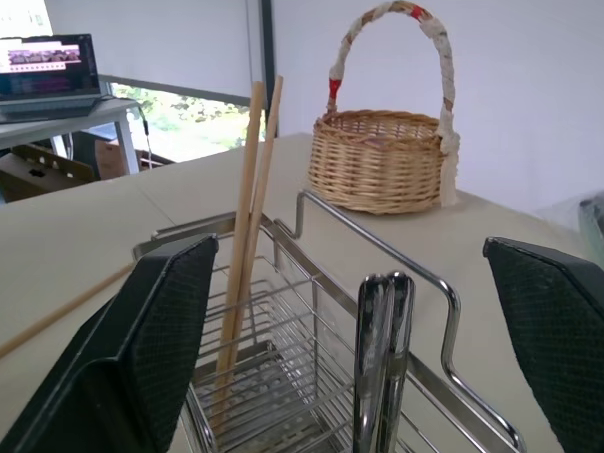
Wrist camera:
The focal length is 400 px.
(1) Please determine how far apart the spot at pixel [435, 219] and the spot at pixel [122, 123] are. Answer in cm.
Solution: 114.3 centimeters
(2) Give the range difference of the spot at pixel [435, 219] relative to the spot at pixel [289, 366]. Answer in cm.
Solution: 22.2 centimeters
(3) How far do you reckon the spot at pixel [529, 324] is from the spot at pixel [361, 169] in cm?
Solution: 43.1 centimeters
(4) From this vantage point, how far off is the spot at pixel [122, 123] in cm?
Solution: 129.4 centimeters
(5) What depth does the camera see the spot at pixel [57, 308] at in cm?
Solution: 37.3 centimeters
